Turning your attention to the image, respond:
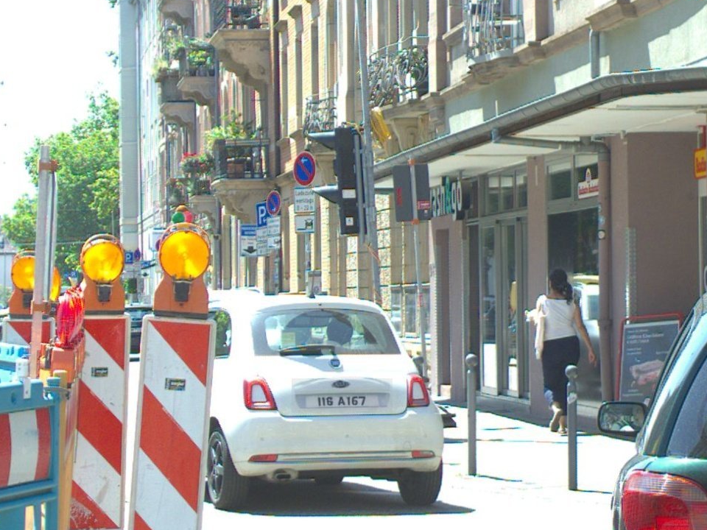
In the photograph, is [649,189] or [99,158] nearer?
[99,158]

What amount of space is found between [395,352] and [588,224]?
490 inches

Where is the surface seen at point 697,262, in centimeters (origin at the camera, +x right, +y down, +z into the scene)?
(337, -3, 2478)

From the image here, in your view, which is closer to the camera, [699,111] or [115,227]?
[115,227]

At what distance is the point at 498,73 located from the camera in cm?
3597

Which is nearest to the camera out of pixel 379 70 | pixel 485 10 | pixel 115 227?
pixel 115 227

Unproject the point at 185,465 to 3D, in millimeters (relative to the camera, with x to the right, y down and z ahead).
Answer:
(-801, 955, 12070)

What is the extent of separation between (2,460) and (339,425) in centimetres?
857

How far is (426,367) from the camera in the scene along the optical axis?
17186 millimetres

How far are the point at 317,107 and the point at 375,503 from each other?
148 ft

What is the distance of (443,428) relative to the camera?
16972mm

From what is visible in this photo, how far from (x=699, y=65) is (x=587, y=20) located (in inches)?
186

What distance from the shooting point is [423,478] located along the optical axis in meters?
17.7

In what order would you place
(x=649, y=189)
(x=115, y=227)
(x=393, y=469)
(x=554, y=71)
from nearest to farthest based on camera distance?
(x=115, y=227)
(x=393, y=469)
(x=649, y=189)
(x=554, y=71)

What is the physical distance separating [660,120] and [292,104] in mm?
47284

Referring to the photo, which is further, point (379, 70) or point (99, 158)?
point (379, 70)

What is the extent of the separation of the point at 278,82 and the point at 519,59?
126 feet

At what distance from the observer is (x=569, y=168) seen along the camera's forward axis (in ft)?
102

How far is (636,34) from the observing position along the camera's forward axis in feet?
89.3

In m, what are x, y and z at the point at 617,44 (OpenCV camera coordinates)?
(2.93, -2.43, 28.12)

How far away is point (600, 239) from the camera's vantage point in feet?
93.8

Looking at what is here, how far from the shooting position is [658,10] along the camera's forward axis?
26037 mm

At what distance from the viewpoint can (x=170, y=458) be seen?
471 inches
